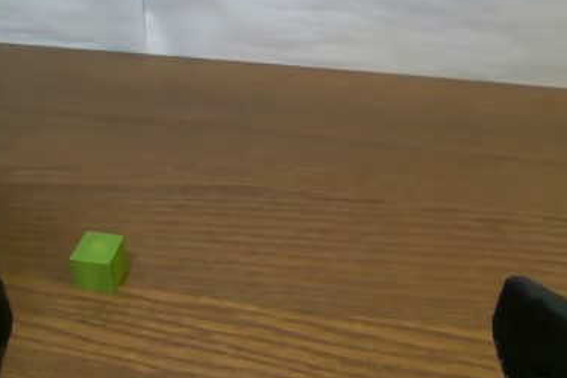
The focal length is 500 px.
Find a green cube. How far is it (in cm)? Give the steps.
Pixel: (97, 257)
Edge pixels: (96, 290), (102, 232)
Size in pixels = sqrt((102 - 96)**2 + (290 - 232)**2) = 58 px
True size ~ 3.6 cm
Distance = focal length * true size / size in pixels = 500 * 3.6 / 58 = 31.0 cm
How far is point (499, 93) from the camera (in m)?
0.58
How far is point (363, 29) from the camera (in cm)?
60.3
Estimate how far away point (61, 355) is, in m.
0.28
